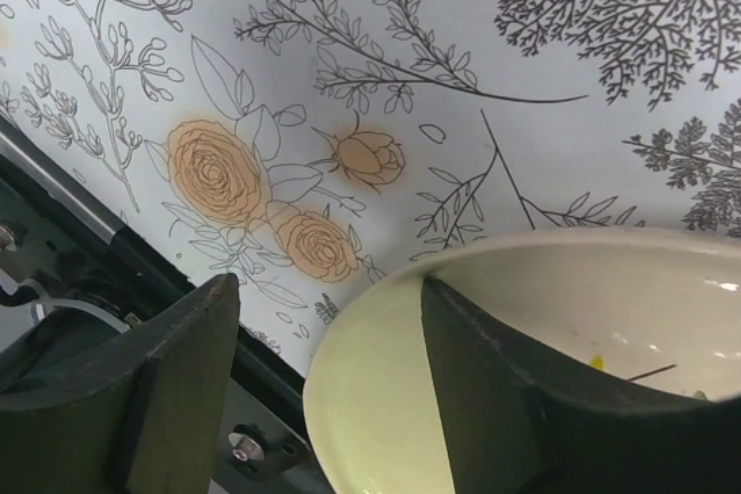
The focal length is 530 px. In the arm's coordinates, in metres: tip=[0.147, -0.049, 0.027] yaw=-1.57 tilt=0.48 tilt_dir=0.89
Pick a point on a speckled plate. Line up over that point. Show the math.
Speckled plate: at (635, 301)
Where the gripper would land: (354, 250)
Error right in the image ≈ 0.075 m
Error up in the image ≈ 0.013 m, after correcting for the viewing angle (in raw pixels, the point is below the landing spot)
Image right, in the arm's axes = (cos(yaw), sin(yaw)) = (cos(-1.57), sin(-1.57)) = (0.001, -1.000)
Image up, in the arm's axes = (-sin(yaw), cos(yaw)) = (1.000, 0.001)
Move = error right × image right + error up × image up = 0.075 × (0.001, -1.000) + 0.013 × (1.000, 0.001) = (0.013, -0.075) m
Target = tip + move = (0.147, -0.049) + (0.013, -0.075) = (0.160, -0.124) m
Length of the move = √(0.013² + (-0.075)²) = 0.076 m
Lined up before the move (within 0.02 m)? 0.076 ≥ 0.02, so no
